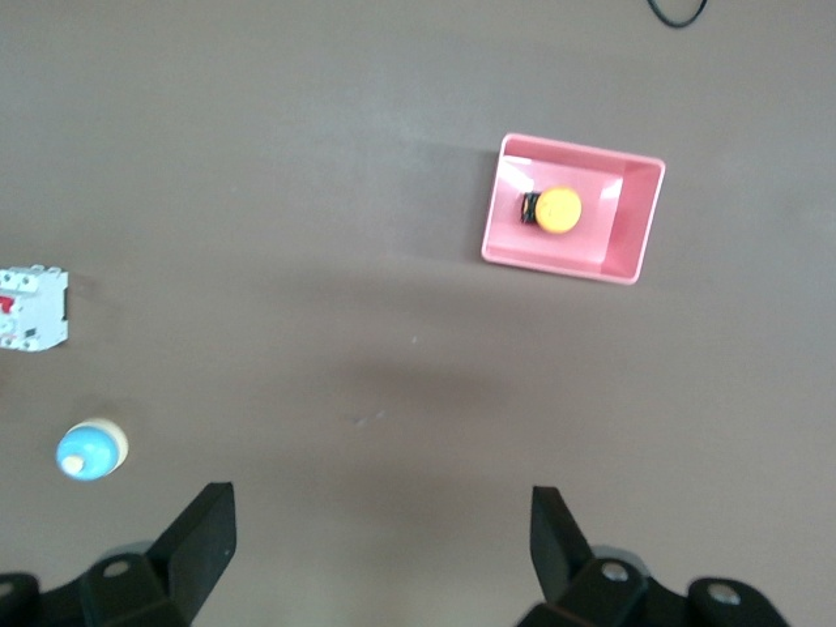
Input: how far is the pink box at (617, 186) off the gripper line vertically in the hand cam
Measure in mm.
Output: Up 149 mm
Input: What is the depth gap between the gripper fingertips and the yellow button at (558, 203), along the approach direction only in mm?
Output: 271 mm
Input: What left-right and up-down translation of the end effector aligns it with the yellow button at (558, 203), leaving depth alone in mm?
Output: Right 127 mm / up 123 mm
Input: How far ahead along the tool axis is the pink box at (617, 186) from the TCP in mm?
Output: 357 mm
